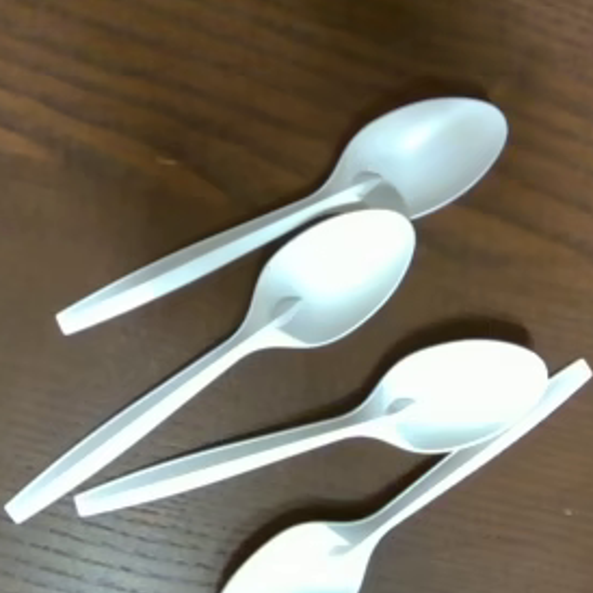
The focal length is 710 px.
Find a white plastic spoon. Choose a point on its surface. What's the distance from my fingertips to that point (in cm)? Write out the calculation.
Where the fingertips would meet: at (288, 576), depth ≈ 9.5 cm
White plastic spoon: at (332, 273), depth ≈ 24.2 cm
Forward = object depth - fingertip depth = 24.2 - 9.5 = 14.7 cm
Right of the fingertips ≈ 1.3 cm
Down from the fingertips ≈ -5.2 cm
Straight-line distance = sqrt(forward^2 + right^2 + down^2) = sqrt(14.7^2 + 1.3^2 + (-5.2)^2) = 15.6 cm
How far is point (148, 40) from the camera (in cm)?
24.7
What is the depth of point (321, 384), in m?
0.253
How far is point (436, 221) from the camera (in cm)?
25.8
